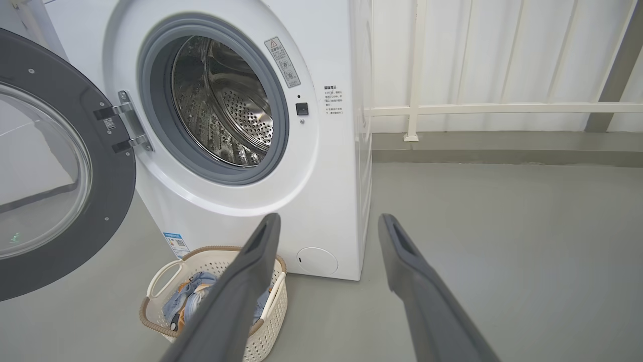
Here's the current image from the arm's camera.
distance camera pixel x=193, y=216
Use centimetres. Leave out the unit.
63.0
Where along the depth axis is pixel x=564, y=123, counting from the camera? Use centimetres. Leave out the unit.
106.0
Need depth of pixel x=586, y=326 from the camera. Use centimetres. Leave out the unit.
46.7
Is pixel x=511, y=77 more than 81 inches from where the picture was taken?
No
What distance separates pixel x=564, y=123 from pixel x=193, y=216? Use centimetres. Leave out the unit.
152.0
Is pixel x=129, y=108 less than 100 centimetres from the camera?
Yes
